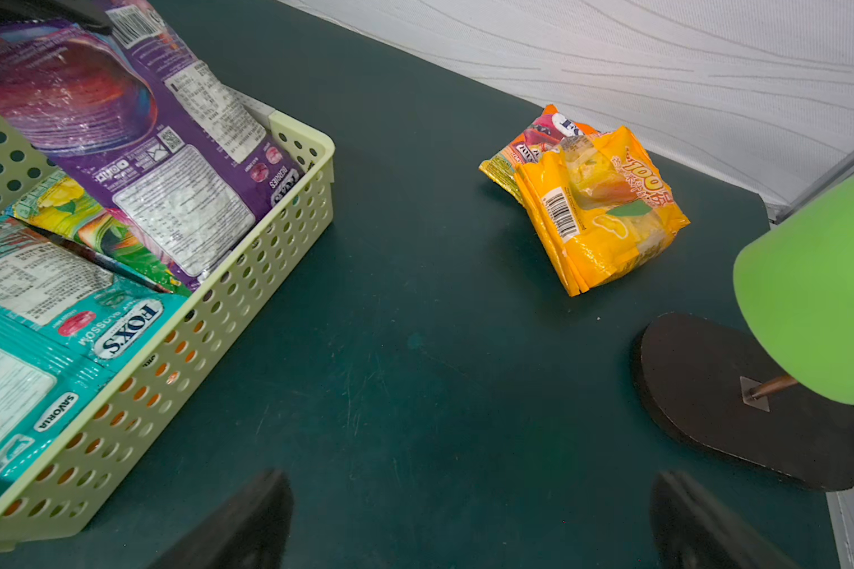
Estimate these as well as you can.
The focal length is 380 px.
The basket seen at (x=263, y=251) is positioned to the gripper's left.
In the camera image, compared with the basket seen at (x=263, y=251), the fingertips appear lower.
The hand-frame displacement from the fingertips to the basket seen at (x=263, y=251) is 153mm left, 22mm down and 199mm forward.
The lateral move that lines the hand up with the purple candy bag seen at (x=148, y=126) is 201mm left.
